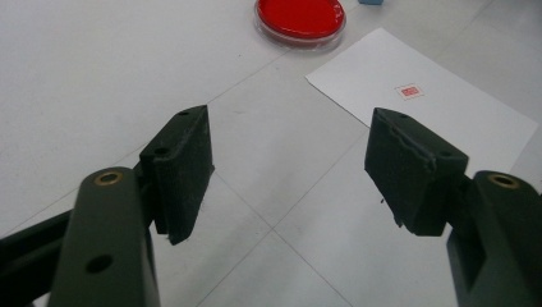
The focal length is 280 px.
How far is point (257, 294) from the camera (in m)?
0.134
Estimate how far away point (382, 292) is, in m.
0.140
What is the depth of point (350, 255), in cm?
14.8
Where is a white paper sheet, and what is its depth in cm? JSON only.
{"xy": [381, 74], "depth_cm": 22.5}
